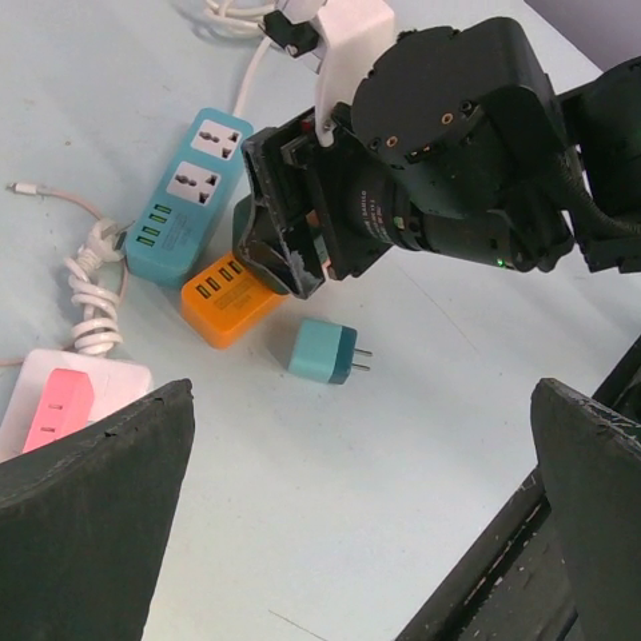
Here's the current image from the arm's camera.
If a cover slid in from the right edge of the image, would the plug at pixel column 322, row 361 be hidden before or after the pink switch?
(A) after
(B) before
B
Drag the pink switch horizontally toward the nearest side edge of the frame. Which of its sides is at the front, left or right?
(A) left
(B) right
A
